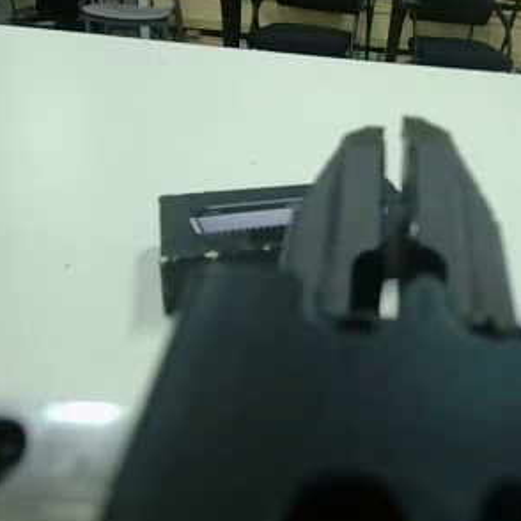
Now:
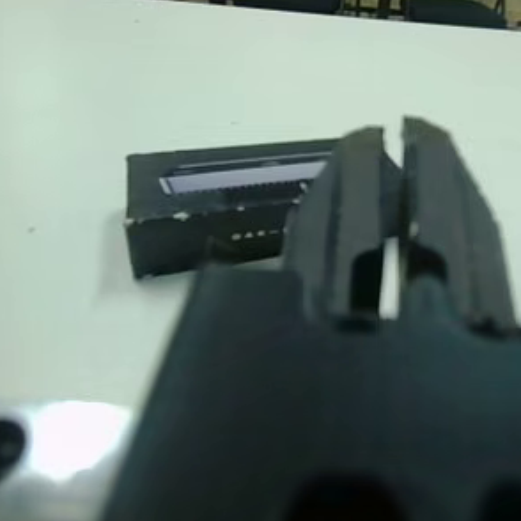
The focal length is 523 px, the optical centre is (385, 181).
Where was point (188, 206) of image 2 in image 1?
[218, 245]
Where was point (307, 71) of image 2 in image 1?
[322, 113]
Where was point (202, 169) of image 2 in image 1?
[230, 209]
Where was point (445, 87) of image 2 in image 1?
[455, 130]
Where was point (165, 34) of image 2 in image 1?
[187, 76]
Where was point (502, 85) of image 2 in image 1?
[510, 128]
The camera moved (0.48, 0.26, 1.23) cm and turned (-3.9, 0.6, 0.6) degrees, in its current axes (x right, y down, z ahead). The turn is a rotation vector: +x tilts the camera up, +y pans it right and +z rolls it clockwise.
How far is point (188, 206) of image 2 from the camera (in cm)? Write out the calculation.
Match in image 1: (218, 245)
Lens distortion: small
Corrected for the turn = (218, 245) rotated by (3.9, -0.6, -0.6) degrees = (213, 211)
Parallax in x = 213 - 188 = 25 px
Pixels from centre = 213 - 385 = -172 px
Depth = (focal length * move right - pixels from centre * move ahead) / parallax = (523 * 0.48 - (-172) * 1.23) / 25 = (251.04 - (-211.56)) / 25 = 462.6 / 25 = 18.5 cm
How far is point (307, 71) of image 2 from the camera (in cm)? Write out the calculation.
Match in image 1: (322, 113)
Lens distortion: small
Corrected for the turn = (322, 113) rotated by (3.9, -0.6, -0.6) degrees = (315, 77)
Parallax in x = 315 - 307 = 8 px, too small to triangulate
Depth by eye: about 41.5 cm
